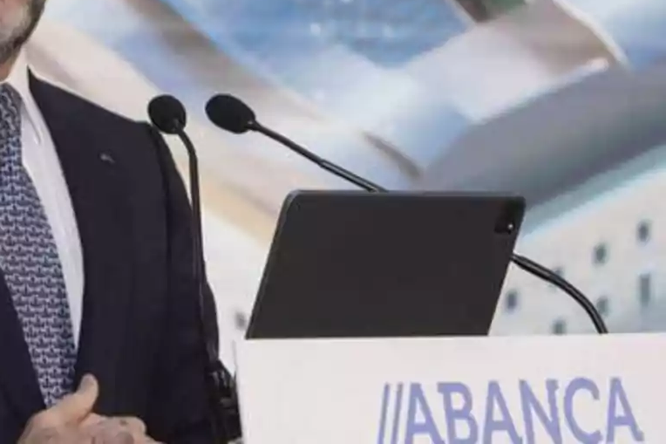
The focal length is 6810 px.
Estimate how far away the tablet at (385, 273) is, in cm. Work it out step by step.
Edge pixels: (266, 264), (510, 264)
True size across the line of sight ~ 19.7 cm
Size in the image = 510 - 266 = 244 px
Depth = focal length * true size / size in the image = 6810 * 19.7 / 244 = 549.8 cm
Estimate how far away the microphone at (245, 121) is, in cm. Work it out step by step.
Edge pixels: (207, 101), (601, 316)
True size across the line of sight ~ 37.7 cm
Size in the image = sqrt((601 - 207)**2 + (316 - 101)**2) = 449 px
Depth = focal length * true size / size in the image = 6810 * 37.7 / 449 = 571.8 cm
